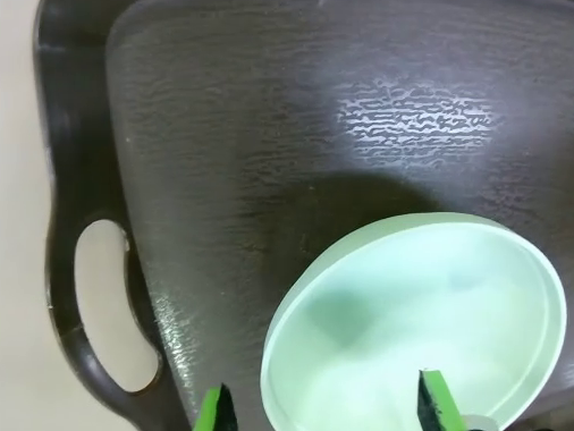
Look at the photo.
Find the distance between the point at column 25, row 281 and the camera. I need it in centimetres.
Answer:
16cm
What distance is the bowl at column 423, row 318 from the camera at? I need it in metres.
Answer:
0.16m
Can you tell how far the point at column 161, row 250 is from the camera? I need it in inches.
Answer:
7in
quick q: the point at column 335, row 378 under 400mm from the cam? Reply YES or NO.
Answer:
YES
